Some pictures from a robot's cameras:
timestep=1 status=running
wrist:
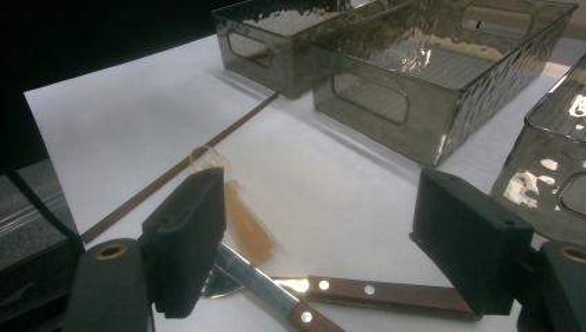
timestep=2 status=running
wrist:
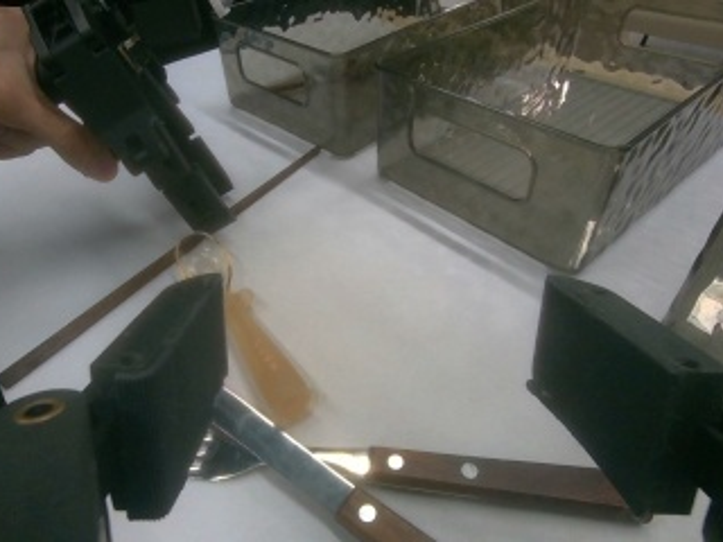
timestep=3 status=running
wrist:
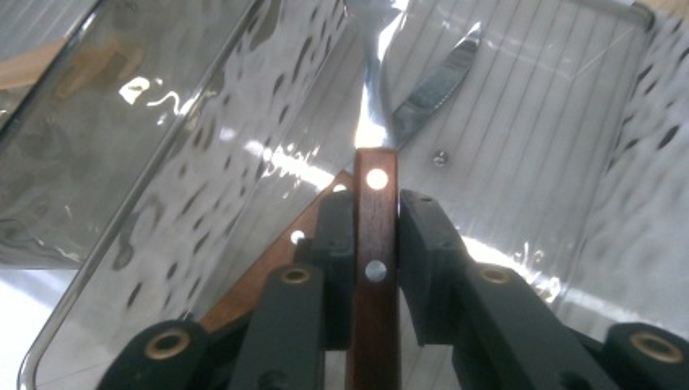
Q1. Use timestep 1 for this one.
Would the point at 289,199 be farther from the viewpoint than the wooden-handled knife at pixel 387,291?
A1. Yes

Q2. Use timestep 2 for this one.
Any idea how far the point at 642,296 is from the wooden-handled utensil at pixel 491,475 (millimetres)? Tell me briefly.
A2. About 137 mm.

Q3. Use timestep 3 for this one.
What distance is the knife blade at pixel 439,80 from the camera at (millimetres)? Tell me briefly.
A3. About 182 mm.

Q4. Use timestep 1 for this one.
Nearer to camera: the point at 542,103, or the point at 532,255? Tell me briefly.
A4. The nearer one is the point at 532,255.

